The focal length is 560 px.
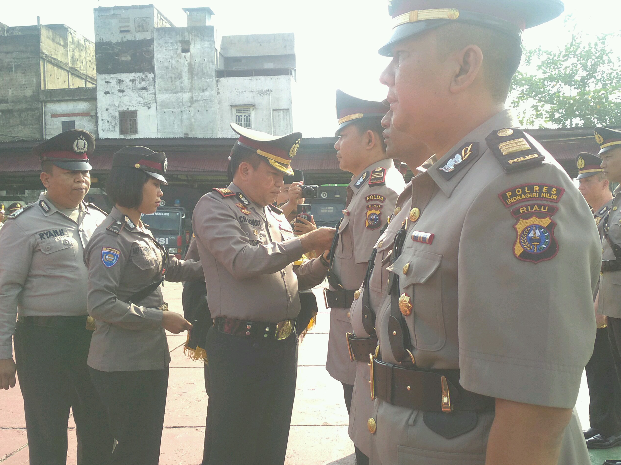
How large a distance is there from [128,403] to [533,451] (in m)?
2.27

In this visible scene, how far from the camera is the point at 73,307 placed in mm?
3268

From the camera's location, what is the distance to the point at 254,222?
3109 mm

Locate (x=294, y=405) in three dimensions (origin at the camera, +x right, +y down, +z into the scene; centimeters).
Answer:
(-14, 155, 505)

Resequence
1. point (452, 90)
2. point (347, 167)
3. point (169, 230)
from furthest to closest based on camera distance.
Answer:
1. point (169, 230)
2. point (347, 167)
3. point (452, 90)

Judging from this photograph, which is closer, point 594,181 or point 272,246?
point 272,246

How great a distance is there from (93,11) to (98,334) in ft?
117

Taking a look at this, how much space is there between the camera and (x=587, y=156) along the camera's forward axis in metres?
4.99

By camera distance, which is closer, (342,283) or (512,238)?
(512,238)

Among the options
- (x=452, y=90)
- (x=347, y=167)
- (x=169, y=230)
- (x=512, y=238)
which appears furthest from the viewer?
(x=169, y=230)

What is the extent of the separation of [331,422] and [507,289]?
3.85 meters

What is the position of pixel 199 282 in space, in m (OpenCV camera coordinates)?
(-0.70, 0.32, 3.62)

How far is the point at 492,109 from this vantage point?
1.34 meters

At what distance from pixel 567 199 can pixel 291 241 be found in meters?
1.87

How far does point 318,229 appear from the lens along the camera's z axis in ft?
10.2

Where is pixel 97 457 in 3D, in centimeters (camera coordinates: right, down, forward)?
(-123, 130, 333)

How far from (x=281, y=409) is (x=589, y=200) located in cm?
358

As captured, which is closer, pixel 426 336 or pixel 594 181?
pixel 426 336

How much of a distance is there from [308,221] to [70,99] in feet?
114

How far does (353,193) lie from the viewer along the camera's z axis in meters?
3.21

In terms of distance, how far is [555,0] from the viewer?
1355mm

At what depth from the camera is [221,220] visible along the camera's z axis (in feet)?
9.50

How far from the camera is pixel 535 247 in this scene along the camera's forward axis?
39.9 inches
